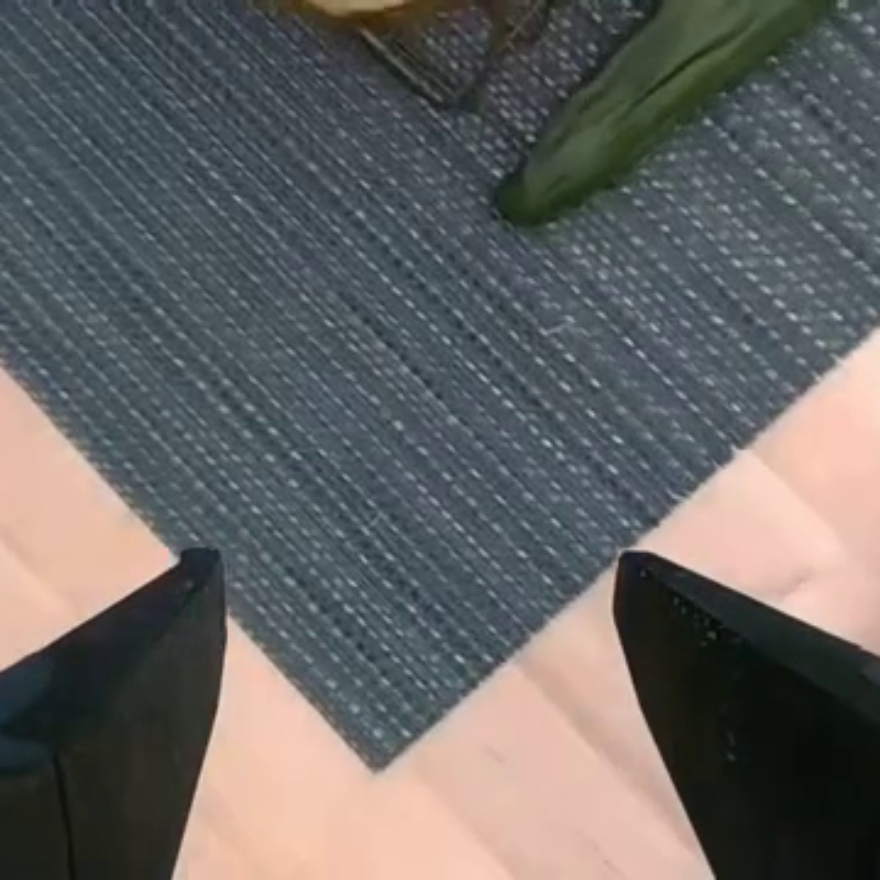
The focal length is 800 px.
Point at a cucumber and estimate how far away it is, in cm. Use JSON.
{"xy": [710, 37], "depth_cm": 19.2}
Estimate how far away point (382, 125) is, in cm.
23.4
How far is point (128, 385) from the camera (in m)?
0.254
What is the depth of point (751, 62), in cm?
19.9
